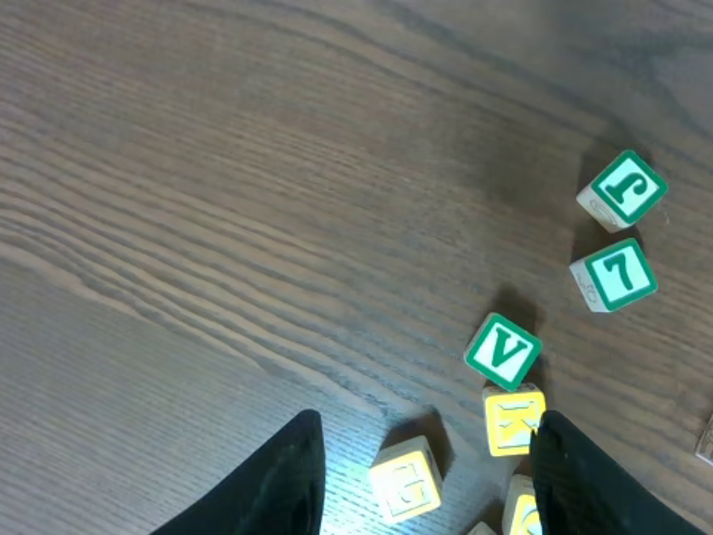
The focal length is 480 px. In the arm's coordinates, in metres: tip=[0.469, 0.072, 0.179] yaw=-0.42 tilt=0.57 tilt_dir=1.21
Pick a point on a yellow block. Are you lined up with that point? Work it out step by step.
Yellow block: at (514, 421)
Where the gripper would land: (434, 363)
Error right in the picture ≈ 0.041 m
Error up in the picture ≈ -0.026 m
Picture right, in the arm's axes = (cos(yaw), sin(yaw)) = (cos(-0.42), sin(-0.42)) = (0.913, -0.408)
Picture up, in the arm's axes = (-sin(yaw), cos(yaw)) = (0.408, 0.913)
Move = error right · picture right + error up · picture up = 0.041 · (0.913, -0.408) + (-0.026) · (0.408, 0.913) = (0.027, -0.040) m
Goal = tip + move = (0.469, 0.072) + (0.027, -0.040) = (0.496, 0.032) m
Distance to move = √(0.027² + (-0.040)²) = 0.048 m
Lined up (within 0.02 m)? 0.048 ≥ 0.02, so no
